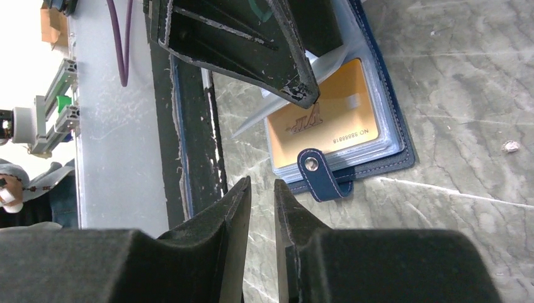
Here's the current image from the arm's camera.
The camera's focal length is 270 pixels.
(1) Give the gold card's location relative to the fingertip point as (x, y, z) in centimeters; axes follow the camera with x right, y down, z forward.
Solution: (4.7, -3.5, 3.6)
